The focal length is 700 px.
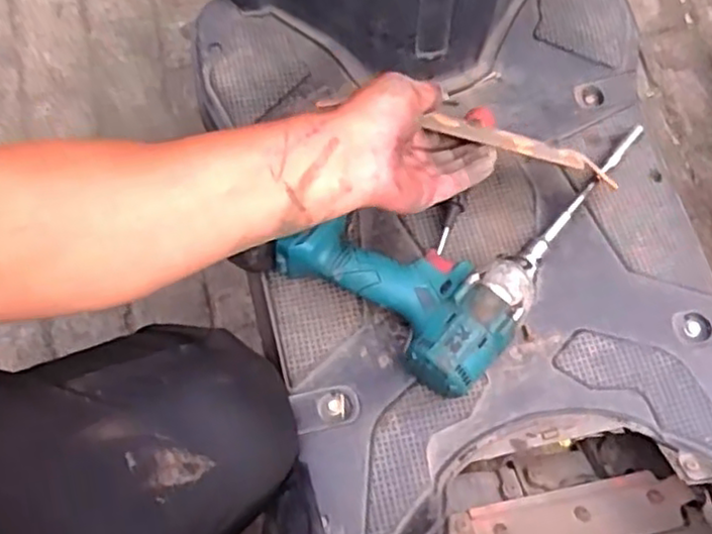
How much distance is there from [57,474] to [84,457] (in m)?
0.021

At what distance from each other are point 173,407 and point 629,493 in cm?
37.8

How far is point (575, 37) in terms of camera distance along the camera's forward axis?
70.7 cm

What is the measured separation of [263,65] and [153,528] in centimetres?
42.1

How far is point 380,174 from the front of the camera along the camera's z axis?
480 mm

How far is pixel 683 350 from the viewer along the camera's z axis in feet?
1.904

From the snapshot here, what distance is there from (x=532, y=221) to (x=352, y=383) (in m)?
0.220

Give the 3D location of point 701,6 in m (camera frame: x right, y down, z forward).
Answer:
(0.562, -0.424, 1.132)

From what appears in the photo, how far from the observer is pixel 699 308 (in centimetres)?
59.5

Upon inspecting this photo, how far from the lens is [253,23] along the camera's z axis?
2.293ft

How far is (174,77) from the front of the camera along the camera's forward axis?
1078mm

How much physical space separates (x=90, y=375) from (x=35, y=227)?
13.4 centimetres

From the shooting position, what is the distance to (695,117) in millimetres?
1069

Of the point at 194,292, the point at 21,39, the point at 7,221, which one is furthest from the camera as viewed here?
the point at 21,39

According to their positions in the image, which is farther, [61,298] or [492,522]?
[492,522]

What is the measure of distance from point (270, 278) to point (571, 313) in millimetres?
261

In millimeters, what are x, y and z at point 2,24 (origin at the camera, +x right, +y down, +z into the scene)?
(-523, -358, 1070)

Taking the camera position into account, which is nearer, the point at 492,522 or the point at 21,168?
the point at 21,168

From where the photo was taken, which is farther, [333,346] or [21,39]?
[21,39]

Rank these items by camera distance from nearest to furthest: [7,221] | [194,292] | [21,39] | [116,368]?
[7,221] < [116,368] < [194,292] < [21,39]

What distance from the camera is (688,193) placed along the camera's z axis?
102.8 centimetres

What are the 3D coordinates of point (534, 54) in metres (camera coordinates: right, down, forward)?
(0.182, -0.217, 0.714)

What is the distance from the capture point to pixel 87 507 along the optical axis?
1.505ft
